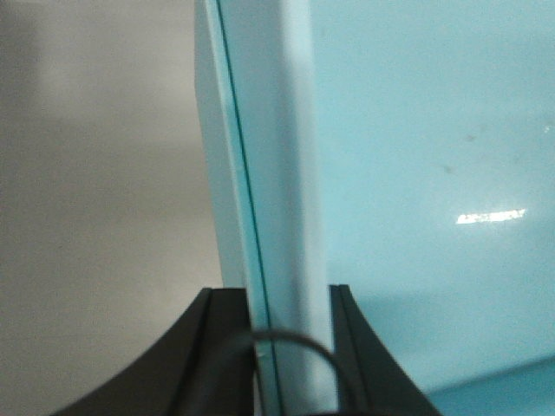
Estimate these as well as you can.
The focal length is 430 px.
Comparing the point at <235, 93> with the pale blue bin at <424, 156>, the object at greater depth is the pale blue bin at <424, 156>.
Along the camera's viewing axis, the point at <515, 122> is 19 centimeters out.
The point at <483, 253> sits 18 centimeters from the camera.
